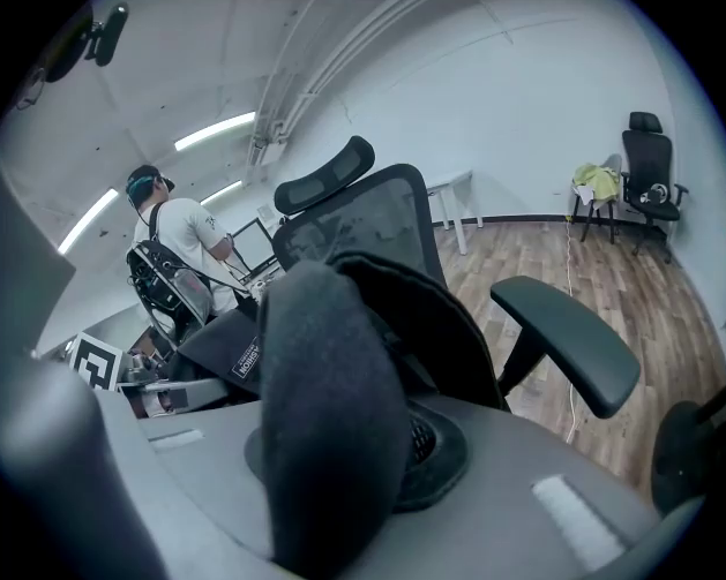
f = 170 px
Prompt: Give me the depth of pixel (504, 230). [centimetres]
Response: Depth: 165.8 cm.

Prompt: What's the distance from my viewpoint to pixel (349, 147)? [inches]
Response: Somewhere near 17.9 in.

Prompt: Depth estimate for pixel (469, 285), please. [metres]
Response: That's 1.284 m.

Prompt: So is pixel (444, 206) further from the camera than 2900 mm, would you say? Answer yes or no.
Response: no

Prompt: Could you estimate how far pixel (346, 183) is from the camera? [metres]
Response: 0.481 m from the camera.

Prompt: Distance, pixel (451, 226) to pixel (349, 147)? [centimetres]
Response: They're about 240.5 cm apart.

